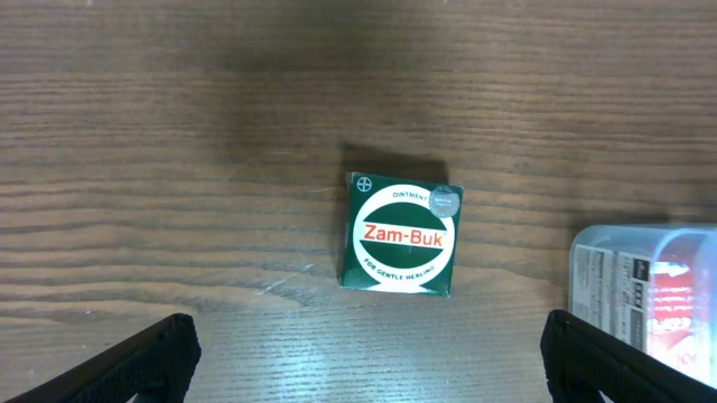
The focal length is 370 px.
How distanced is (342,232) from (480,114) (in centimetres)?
11.3

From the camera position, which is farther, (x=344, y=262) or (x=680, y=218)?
(x=680, y=218)

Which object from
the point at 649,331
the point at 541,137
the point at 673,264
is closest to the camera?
the point at 649,331

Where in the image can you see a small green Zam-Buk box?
(400, 234)

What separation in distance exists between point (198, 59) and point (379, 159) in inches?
4.78

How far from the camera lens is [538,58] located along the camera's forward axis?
231mm

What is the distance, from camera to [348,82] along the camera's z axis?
0.221 meters

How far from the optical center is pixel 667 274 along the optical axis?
7.60 inches

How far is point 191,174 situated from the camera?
213 mm

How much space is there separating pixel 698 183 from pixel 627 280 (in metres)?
0.123

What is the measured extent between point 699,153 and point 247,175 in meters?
0.295

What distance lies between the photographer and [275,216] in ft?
0.713

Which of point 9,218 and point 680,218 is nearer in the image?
point 9,218

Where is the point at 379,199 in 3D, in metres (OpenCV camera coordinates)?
(0.009, -0.001, 0.194)

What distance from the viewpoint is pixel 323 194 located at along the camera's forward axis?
0.721 ft

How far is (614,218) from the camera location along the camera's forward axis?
0.236 m

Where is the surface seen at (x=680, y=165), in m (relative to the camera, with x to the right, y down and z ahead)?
(0.212, -0.025, 0.239)

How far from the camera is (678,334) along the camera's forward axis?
19.3 cm
